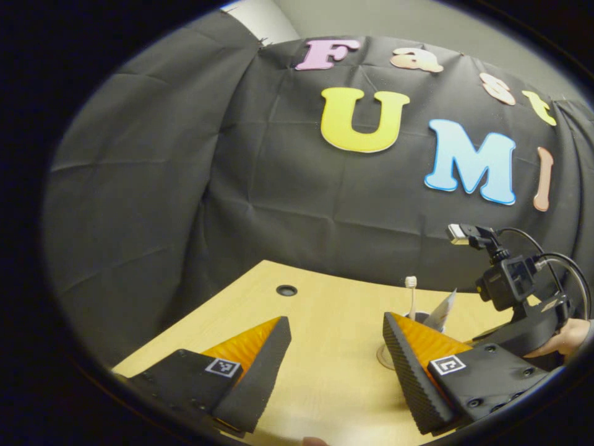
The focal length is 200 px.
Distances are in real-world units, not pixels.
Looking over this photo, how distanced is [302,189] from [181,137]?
2.135 feet

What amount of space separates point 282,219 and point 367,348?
0.64 meters

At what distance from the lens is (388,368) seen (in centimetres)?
26.5

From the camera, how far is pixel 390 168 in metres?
0.66

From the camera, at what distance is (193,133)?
30.72 inches

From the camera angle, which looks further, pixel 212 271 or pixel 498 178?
pixel 212 271

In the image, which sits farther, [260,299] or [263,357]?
[260,299]

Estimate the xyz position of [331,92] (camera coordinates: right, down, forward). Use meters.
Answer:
(0.122, -0.668, 0.704)

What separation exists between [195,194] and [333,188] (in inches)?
26.86

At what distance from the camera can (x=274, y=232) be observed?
34.00 inches

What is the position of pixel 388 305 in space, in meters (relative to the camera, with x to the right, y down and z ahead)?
(0.278, 0.296, 0.522)

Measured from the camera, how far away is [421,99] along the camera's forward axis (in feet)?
1.85

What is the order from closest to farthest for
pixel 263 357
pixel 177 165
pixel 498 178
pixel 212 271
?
pixel 263 357 < pixel 498 178 < pixel 177 165 < pixel 212 271

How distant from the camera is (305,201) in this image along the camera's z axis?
2.618 ft

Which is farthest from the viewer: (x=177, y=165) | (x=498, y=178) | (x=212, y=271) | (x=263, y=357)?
(x=212, y=271)

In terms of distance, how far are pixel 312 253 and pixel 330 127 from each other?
602 millimetres

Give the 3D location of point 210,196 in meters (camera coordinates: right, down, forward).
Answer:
(-0.475, -0.161, 0.996)

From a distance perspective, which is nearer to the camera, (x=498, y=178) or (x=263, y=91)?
(x=498, y=178)

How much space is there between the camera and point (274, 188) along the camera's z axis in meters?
0.84

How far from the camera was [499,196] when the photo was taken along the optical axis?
0.48 metres

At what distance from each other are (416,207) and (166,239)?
1.09 meters

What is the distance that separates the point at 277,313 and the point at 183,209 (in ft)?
2.38

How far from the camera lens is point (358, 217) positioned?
73.2cm
